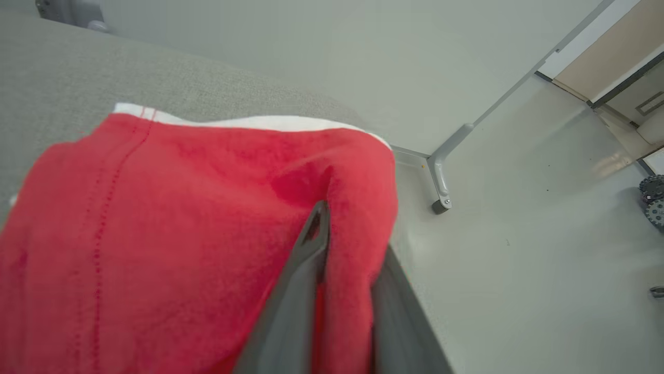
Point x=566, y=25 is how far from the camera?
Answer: The camera sees point x=566, y=25 at a depth of 23 in.
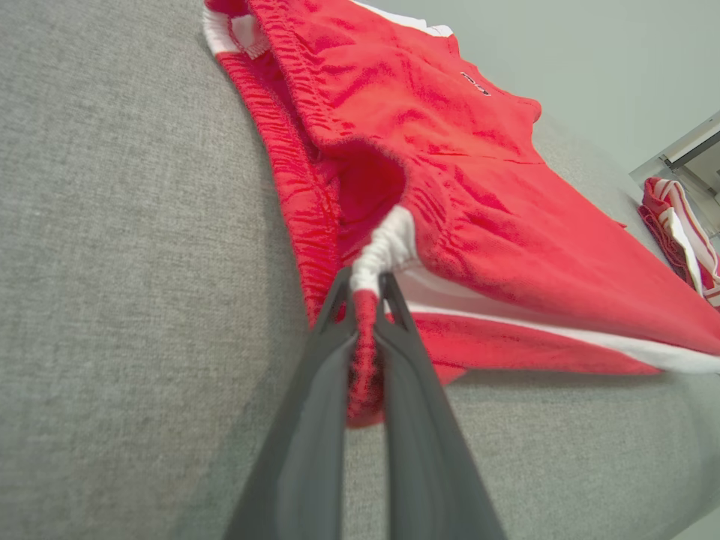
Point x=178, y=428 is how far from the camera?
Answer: The camera sees point x=178, y=428 at a depth of 4 in.
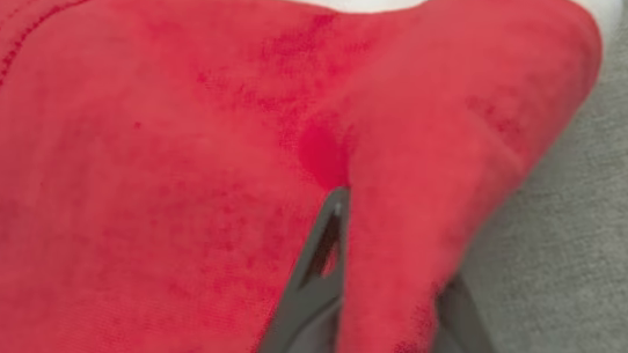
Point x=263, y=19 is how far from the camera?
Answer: The camera sees point x=263, y=19 at a depth of 5 in.
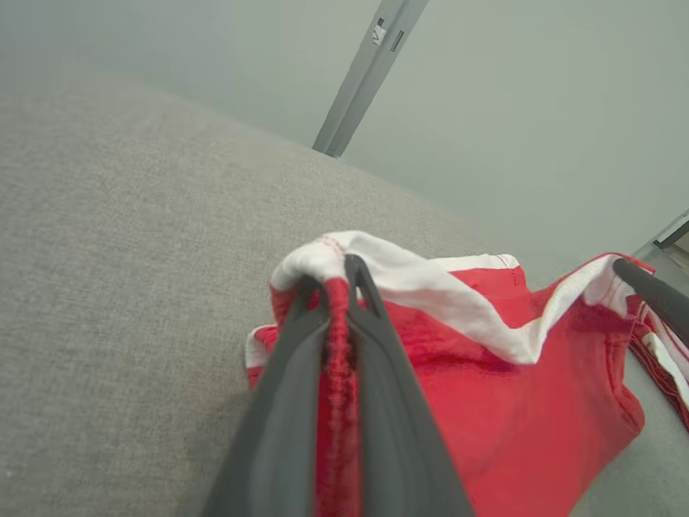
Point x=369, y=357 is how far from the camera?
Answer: The camera sees point x=369, y=357 at a depth of 3 in.
